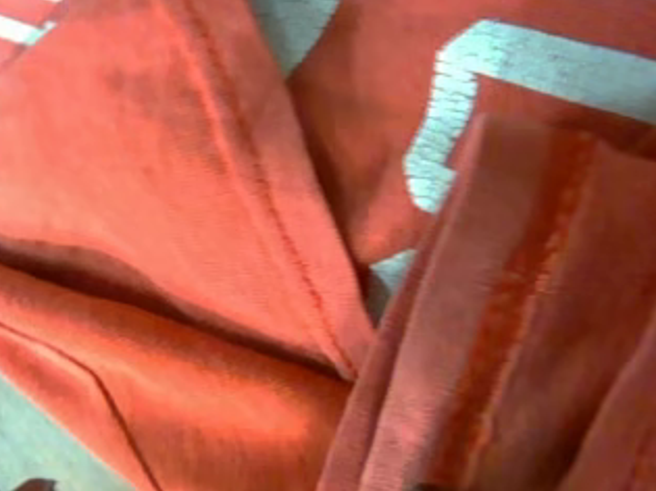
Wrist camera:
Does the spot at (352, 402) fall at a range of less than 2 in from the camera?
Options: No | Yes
No

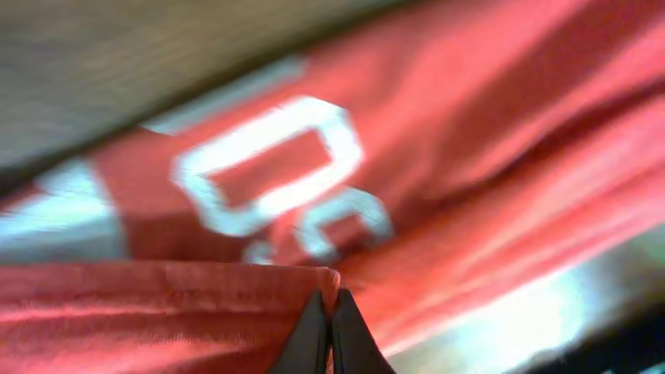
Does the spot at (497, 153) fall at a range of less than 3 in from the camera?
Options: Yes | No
No

